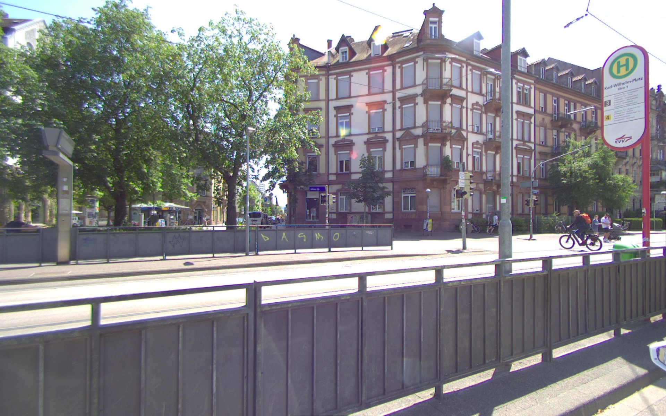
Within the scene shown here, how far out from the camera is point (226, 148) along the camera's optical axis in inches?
699

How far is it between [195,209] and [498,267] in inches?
2484

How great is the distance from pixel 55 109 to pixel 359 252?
1525cm

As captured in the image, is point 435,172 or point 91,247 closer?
point 91,247

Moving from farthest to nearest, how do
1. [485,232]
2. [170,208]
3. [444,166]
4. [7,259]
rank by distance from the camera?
[170,208] → [444,166] → [485,232] → [7,259]

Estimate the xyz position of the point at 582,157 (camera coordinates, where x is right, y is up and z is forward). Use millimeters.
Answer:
(24141, 4985, 33349)

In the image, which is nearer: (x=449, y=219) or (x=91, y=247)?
(x=91, y=247)

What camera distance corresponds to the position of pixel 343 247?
44.1ft

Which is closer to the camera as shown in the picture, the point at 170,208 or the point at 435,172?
the point at 435,172

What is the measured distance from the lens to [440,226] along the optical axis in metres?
30.1

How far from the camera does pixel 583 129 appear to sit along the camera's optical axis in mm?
41273

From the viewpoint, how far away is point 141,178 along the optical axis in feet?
60.3

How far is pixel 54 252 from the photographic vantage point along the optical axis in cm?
908

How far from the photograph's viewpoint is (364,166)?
2791 centimetres

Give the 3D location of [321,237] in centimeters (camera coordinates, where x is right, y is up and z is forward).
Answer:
(-55, -100, 1301)

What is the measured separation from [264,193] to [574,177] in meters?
30.3

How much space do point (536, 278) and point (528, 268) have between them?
5.60 ft

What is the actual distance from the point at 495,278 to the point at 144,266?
8461 millimetres

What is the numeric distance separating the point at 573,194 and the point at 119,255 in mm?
37232

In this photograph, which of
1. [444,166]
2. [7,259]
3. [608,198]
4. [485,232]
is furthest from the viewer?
[608,198]

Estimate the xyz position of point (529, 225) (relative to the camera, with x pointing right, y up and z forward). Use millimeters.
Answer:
(17541, -1347, 30910)

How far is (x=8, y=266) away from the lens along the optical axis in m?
8.36

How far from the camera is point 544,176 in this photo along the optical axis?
121ft
